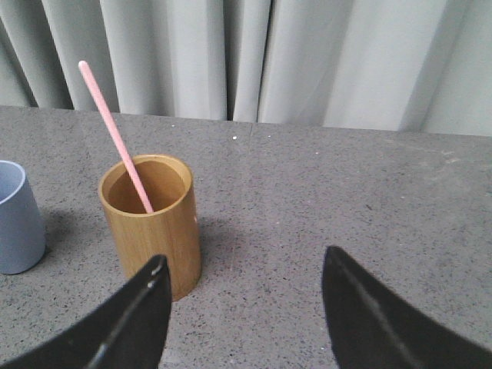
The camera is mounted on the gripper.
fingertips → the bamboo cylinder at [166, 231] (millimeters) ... 207
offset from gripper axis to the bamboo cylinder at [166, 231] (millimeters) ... left: 68 / down: 81
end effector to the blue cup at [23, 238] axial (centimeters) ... 23
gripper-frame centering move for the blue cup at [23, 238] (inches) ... left: 9 / down: 5
